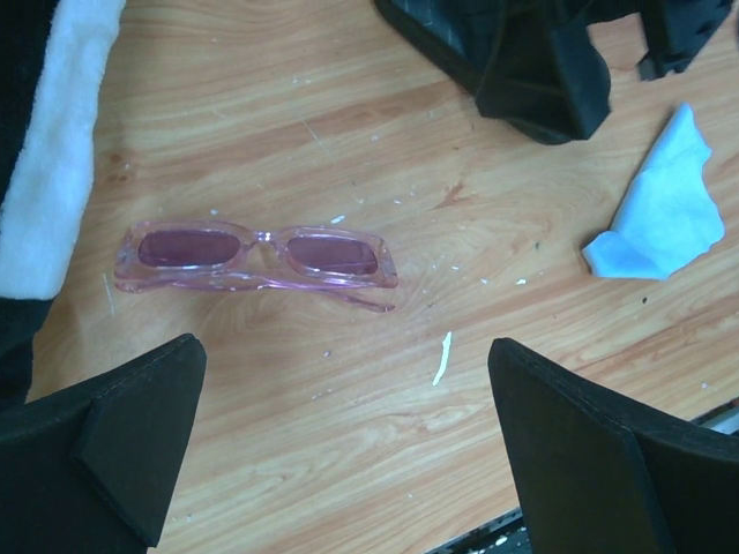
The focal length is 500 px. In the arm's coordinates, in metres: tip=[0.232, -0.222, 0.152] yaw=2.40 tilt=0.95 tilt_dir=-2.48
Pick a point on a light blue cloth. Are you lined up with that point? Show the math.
Light blue cloth: pixel (666, 227)
Where the gripper would land, going straight down: (292, 327)
Error right in the picture ≈ 0.253 m
Error up in the picture ≈ 0.070 m
Picture right, in the arm's axes = (cos(yaw), sin(yaw)) = (cos(2.40), sin(2.40)) = (-0.737, 0.675)
Picture up, in the arm's axes = (-sin(yaw), cos(yaw)) = (-0.675, -0.737)
Move = error right × picture right + error up × picture up = 0.253 × (-0.737, 0.675) + 0.070 × (-0.675, -0.737) = (-0.234, 0.119) m
Target = tip + move = (0.232, -0.222) + (-0.234, 0.119) = (-0.002, -0.103) m
Distance to move = √((-0.234)² + 0.119²) = 0.263 m
Lined up (within 0.02 m)? 0.263 ≥ 0.02, so no
